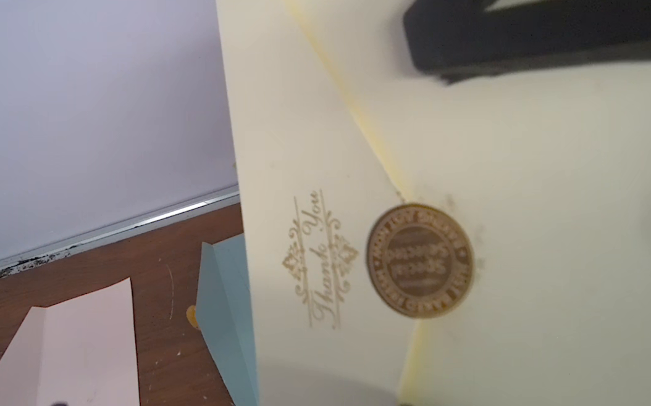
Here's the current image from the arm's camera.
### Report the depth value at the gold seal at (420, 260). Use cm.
10.2 centimeters.

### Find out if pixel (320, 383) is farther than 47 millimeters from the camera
Yes

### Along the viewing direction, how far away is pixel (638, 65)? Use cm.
Somewhere near 8.9 centimeters.

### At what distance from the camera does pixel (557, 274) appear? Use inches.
Looks like 3.6 inches.

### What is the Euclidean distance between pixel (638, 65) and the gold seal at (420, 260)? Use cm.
Around 5.1 centimeters.

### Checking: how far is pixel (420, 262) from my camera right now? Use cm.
10.2 centimeters or so.

